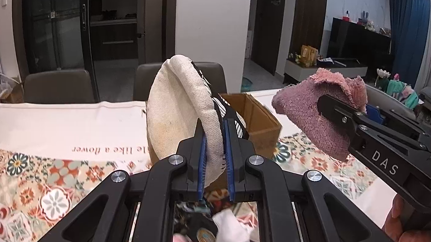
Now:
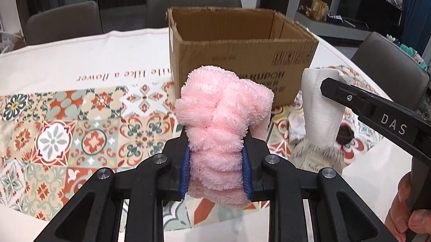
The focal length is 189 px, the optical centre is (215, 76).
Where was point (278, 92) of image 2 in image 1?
hidden
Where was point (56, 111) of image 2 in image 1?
[56, 177]
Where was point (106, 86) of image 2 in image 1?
[98, 160]
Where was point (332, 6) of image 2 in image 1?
[322, 49]
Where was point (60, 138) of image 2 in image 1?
[60, 202]
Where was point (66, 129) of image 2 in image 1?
[66, 195]
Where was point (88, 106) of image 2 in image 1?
[83, 177]
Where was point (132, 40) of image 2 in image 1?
[121, 113]
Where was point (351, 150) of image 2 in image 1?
hidden
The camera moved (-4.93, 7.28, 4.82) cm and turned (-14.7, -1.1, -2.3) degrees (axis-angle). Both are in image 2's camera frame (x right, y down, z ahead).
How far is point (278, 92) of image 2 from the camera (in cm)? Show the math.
In image 1: hidden, so can't triangulate
Estimated depth ≈ 32.7 cm
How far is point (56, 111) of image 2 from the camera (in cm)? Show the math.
In image 1: (56, 177)
Lens distortion: too large to triangulate
Estimated depth ≈ 28.1 cm
